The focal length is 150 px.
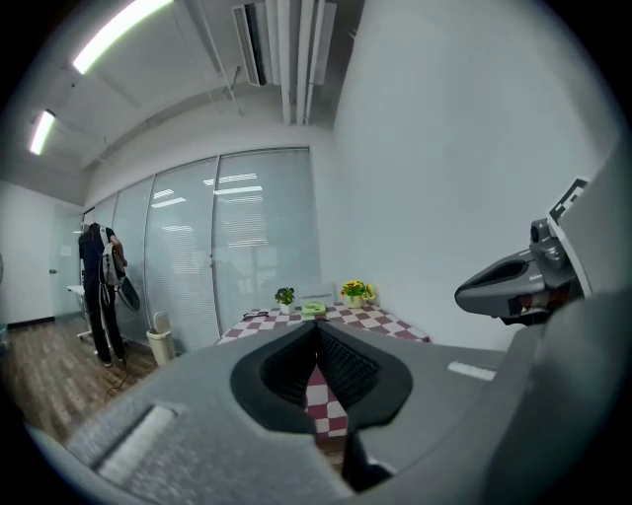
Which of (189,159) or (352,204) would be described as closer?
(352,204)

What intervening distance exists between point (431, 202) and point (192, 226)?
197.7 centimetres

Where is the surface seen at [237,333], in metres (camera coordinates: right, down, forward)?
(-0.347, 0.367, 0.569)

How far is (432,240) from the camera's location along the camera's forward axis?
439 millimetres

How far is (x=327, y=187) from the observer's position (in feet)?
4.874

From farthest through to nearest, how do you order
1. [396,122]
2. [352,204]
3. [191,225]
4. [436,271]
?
[191,225]
[352,204]
[396,122]
[436,271]

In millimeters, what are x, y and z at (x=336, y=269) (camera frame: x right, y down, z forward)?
(198, 177, 1419)

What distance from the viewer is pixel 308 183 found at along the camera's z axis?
1498 millimetres

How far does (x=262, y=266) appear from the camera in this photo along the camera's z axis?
139.5 cm

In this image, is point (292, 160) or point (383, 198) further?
point (292, 160)

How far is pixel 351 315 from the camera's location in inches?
29.26

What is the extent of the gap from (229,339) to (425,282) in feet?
2.616

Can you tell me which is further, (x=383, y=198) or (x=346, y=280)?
(x=346, y=280)

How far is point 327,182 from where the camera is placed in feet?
4.890

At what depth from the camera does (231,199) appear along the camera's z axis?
141.5cm

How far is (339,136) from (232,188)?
4.183ft

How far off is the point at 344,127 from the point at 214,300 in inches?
83.95

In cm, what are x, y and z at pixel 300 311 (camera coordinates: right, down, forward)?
(-9.2, 36.6, 87.0)

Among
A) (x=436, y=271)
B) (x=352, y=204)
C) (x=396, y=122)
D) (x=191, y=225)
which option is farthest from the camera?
(x=191, y=225)

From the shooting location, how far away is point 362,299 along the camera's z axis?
82.8 centimetres

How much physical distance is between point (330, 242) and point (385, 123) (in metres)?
1.047

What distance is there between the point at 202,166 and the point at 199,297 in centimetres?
153.1

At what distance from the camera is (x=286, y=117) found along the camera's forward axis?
1419 mm
